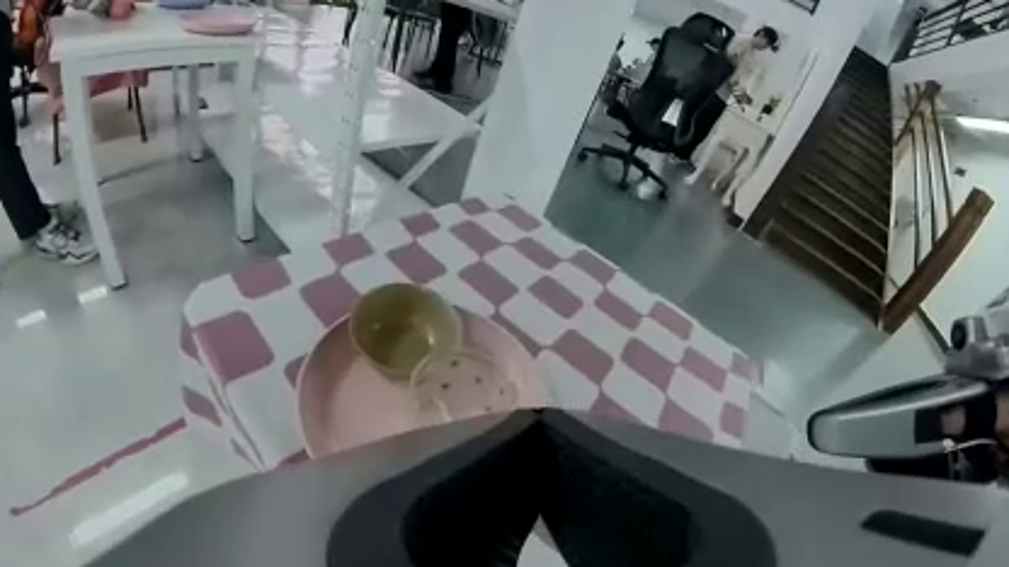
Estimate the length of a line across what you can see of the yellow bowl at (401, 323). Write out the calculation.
Real span ≈ 10.6 cm
Edge pixels: (362, 353), (443, 300)
Span in pixels = √((443 - 362)² + (353 - 300)²) = 97 px
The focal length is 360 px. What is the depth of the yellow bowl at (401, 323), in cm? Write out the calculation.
Distance = focal length × real span / span in pixels = 360 × 10.6 / 97 = 39.3 cm
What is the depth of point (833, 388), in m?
1.405
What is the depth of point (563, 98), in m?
1.023
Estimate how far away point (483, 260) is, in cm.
58.5
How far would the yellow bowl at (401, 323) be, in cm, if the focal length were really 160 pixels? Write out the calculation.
Distance = focal length × real span / span in pixels = 160 × 10.6 / 97 = 17.5 cm
